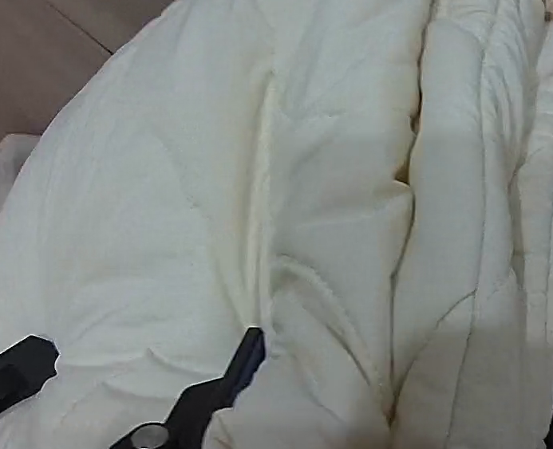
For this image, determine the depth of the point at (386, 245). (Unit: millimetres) 89 mm
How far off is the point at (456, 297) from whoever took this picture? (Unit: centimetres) 8.2 cm
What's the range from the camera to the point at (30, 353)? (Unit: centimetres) 16.7 cm
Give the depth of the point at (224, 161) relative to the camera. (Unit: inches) 5.3 in
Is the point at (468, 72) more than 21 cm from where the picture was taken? no
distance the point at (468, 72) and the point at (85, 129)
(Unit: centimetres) 14.1 cm
